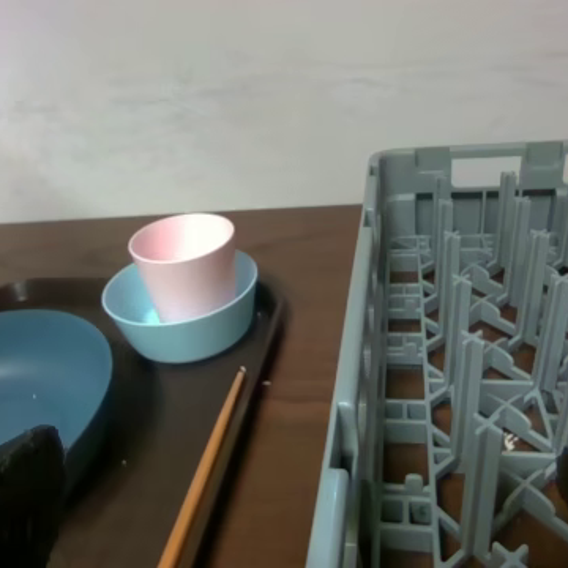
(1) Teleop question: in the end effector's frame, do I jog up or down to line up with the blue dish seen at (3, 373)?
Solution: down
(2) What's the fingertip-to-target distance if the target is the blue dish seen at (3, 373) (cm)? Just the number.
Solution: 36.3
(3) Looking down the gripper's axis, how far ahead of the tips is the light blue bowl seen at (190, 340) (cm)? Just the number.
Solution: 24.0
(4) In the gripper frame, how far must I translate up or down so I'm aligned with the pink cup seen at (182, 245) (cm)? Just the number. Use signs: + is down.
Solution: 6.6
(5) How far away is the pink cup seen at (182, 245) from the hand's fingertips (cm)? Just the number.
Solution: 31.7
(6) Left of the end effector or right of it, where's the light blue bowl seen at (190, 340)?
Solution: left
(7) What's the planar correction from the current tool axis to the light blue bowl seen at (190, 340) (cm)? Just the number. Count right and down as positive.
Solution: (-8.4, 11.7)
